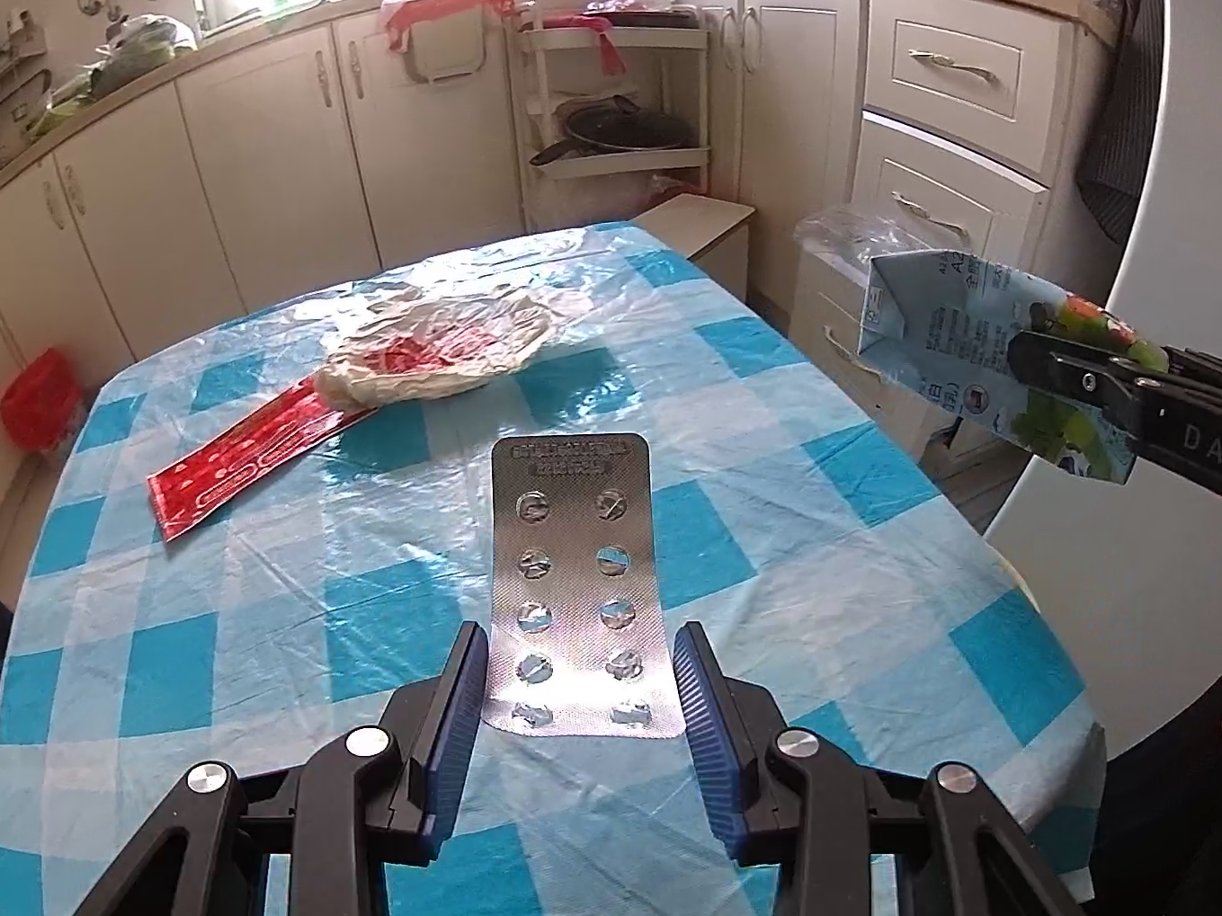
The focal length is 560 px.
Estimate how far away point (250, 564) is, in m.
0.221
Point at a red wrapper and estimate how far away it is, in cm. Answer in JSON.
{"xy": [187, 491], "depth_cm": 25.3}
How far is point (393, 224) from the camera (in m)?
1.144
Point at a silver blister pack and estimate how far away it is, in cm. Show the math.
Position in the image: (577, 625)
Endpoints: (493, 585), (656, 585)
Size in the image = 656 − 493 = 163 px
Actual size ≈ 4.1 cm
Depth = focal length × actual size / size in the image = 560 × 4.1 / 163 = 14.1 cm
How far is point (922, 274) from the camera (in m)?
0.159
